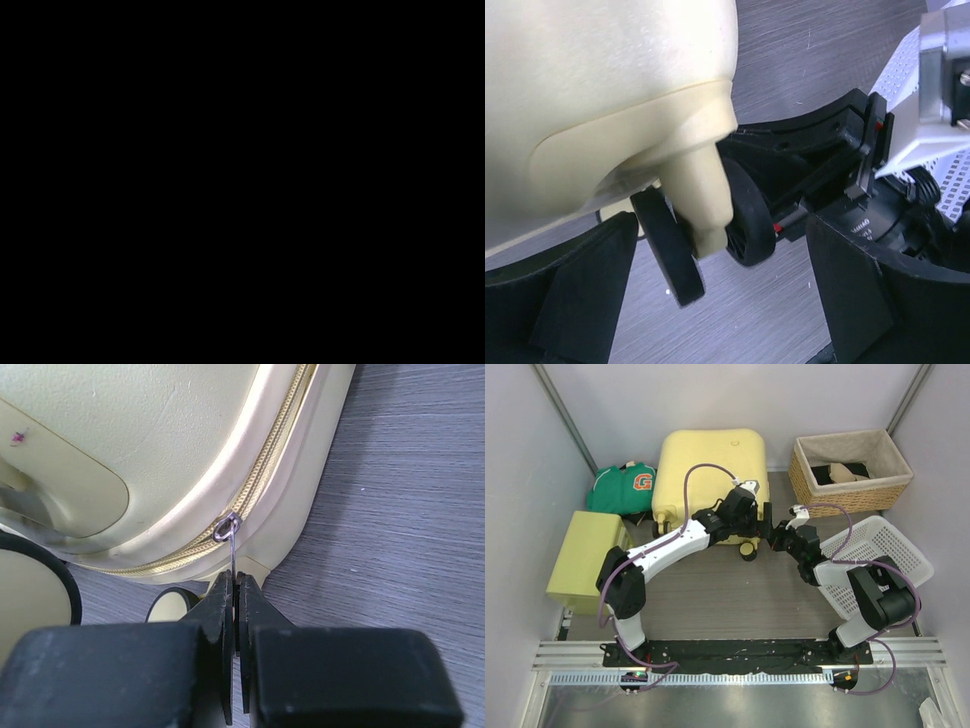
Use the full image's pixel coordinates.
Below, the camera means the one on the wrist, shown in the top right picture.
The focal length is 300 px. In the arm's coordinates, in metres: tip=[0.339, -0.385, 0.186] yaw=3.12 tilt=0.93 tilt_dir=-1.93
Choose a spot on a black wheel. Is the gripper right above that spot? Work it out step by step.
Black wheel: pixel (750, 220)
Where the gripper would land: (657, 199)
Gap right in the image: about 0.002 m
Gap up in the image: about 0.003 m
Image right, in the arm's axes = (cos(yaw), sin(yaw)) = (cos(3.12), sin(3.12)) = (-1.000, 0.022)
Image up, in the arm's axes = (-sin(yaw), cos(yaw)) = (-0.022, -1.000)
Move = gap right * image right + gap up * image up = 0.002 * (-1.000, 0.022) + 0.003 * (-0.022, -1.000) = (-0.002, -0.003) m
Goal = tip + move = (0.339, -0.385) + (-0.002, -0.003) = (0.337, -0.388) m
Length of the move = sqrt((-0.002)^2 + (-0.003)^2) = 0.004 m
Lined up (within 0.02 m)? 0.004 < 0.02, so yes
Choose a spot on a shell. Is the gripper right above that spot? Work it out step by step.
Shell: pixel (598, 83)
Where the gripper would land: (657, 199)
Gap right in the image: about -0.057 m
Gap up in the image: about 0.045 m
Image right, in the arm's axes = (cos(yaw), sin(yaw)) = (cos(3.12), sin(3.12)) = (-1.000, 0.022)
Image up, in the arm's axes = (-sin(yaw), cos(yaw)) = (-0.022, -1.000)
Move = gap right * image right + gap up * image up = -0.057 * (-1.000, 0.022) + 0.045 * (-0.022, -1.000) = (0.056, -0.046) m
Goal = tip + move = (0.339, -0.385) + (0.056, -0.046) = (0.395, -0.431) m
Length of the move = sqrt(0.056^2 + (-0.046)^2) = 0.072 m
Lined up (within 0.02 m)? 0.072 >= 0.02, so no
